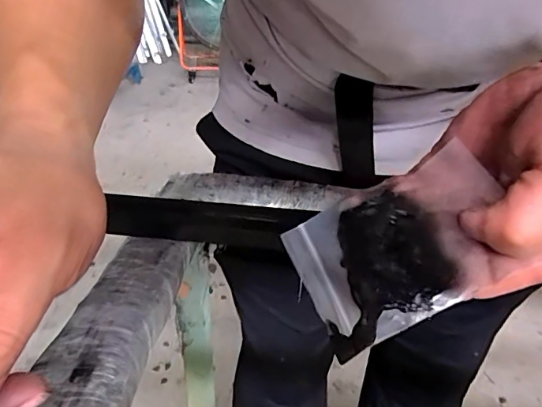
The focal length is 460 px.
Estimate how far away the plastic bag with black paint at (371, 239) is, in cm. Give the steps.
Edge pixels: (310, 299), (503, 191)
Actual size: about 10.2 cm
Size in pixels = sqrt((503 - 310)^2 + (299 - 191)^2) = 221 px
Distance = focal length * actual size / size in pixels = 460 * 10.2 / 221 = 21.2 cm
